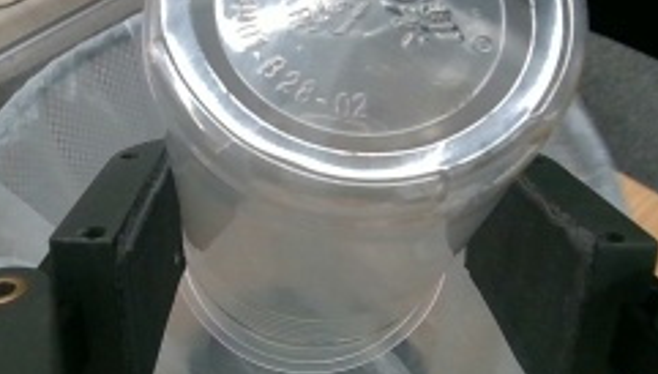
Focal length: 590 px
* **depth order point [490, 107] vs point [4, 241] - farther:** point [4, 241]
* **3D dist point [233, 208] to point [413, 159]:** 27 millimeters
* **estimated depth of point [408, 181]:** 72 millimeters
* **point [233, 208] depth estimate:** 83 millimeters
* **point [402, 39] observed depth:** 78 millimeters
* **sensor-to-point [413, 159] distance:** 73 millimeters
